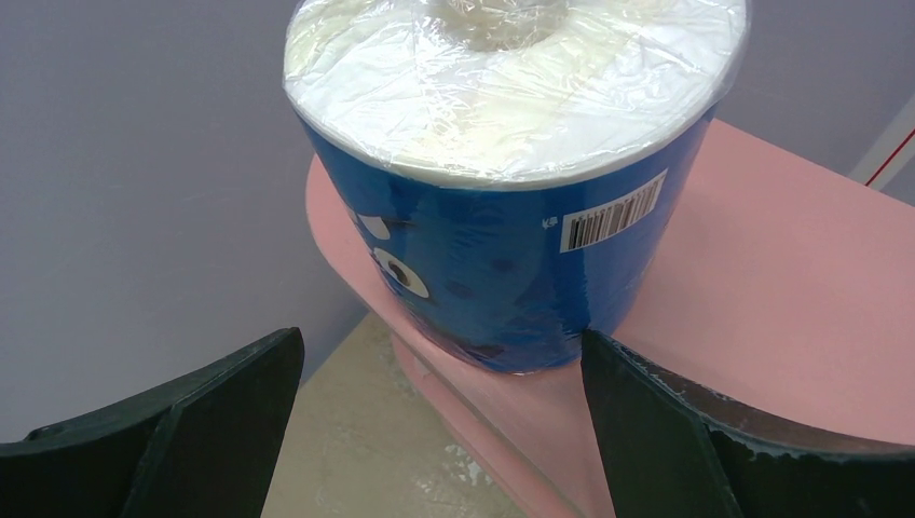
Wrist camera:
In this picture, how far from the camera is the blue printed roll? It's about 0.08 meters away.
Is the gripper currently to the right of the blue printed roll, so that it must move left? No.
